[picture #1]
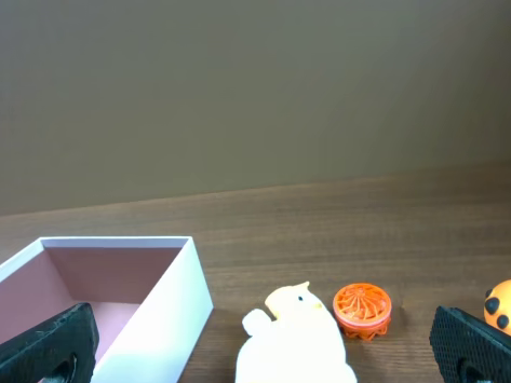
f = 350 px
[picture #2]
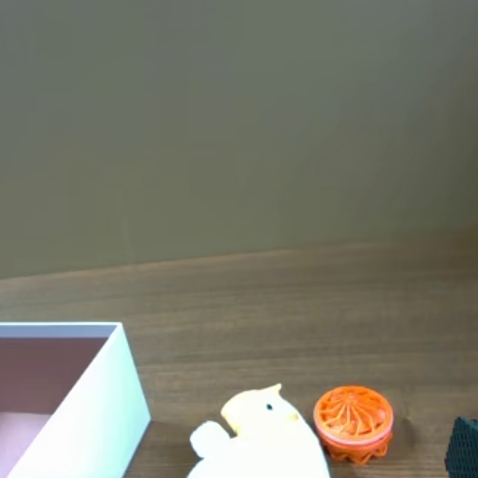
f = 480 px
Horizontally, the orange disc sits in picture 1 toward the right.
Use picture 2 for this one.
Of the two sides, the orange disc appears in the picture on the right.
